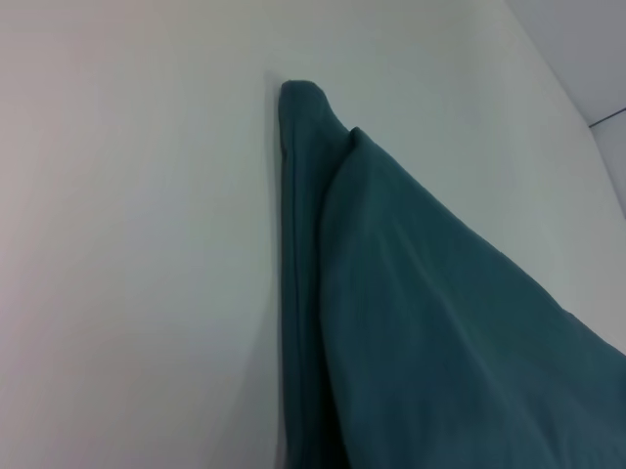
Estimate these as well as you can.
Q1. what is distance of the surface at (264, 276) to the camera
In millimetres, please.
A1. approximately 225 mm

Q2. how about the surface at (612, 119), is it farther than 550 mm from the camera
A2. yes

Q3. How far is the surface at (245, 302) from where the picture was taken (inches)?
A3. approximately 8.3 in

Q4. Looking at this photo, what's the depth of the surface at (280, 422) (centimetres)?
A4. approximately 19.9 cm

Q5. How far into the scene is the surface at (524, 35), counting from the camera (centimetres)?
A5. approximately 100.3 cm

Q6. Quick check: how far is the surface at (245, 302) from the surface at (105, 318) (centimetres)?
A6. approximately 5.8 cm

